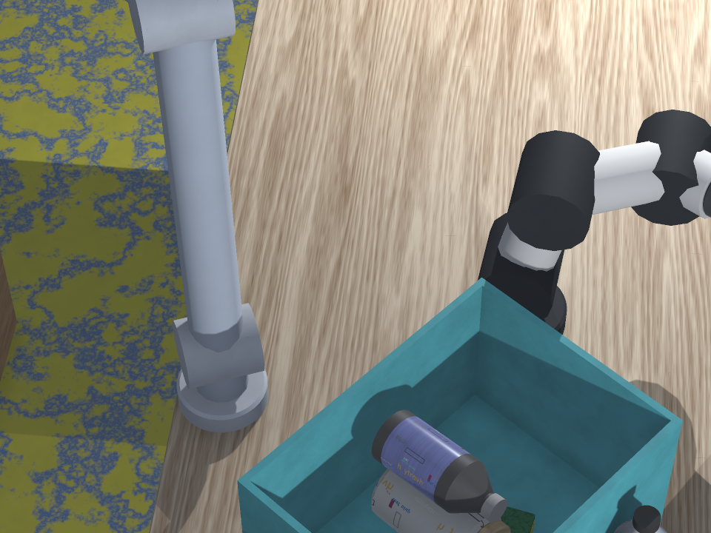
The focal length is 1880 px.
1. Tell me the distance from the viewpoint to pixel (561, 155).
around 2.24 m
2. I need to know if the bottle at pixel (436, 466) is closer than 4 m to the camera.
yes
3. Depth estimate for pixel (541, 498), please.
around 2.29 m
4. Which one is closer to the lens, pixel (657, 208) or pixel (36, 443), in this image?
pixel (657, 208)
